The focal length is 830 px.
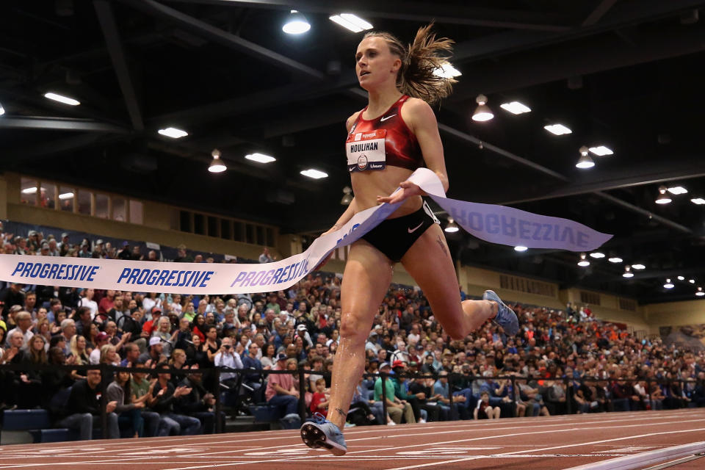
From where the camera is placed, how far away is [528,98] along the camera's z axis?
16.9 metres

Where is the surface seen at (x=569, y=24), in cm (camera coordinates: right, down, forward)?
(317, -308, 1220)

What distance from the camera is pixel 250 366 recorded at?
13.0 meters

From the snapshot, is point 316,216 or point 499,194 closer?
point 499,194

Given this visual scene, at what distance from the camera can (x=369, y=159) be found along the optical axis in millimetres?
4164

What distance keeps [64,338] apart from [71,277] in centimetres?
581

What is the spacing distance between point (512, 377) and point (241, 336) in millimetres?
6142

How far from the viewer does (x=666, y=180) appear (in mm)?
19281

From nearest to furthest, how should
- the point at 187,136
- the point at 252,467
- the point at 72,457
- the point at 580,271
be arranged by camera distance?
the point at 252,467 → the point at 72,457 → the point at 187,136 → the point at 580,271

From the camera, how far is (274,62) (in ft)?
45.4

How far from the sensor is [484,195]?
21812 mm

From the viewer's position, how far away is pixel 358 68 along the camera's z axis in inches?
171

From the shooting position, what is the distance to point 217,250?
25.6 metres

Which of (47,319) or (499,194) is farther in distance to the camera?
(499,194)

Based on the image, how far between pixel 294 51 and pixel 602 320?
36473mm

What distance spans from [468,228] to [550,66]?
10.9 meters

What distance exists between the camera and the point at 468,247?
109 feet

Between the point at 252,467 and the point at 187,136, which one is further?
the point at 187,136

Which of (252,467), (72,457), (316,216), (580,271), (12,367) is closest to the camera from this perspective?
(252,467)

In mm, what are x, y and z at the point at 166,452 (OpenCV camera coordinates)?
(-1343, 1570, 6020)

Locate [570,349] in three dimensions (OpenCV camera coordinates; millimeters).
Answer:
(7935, 4174, 30312)

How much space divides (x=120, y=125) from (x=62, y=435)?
28.0ft

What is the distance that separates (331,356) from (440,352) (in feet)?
14.2
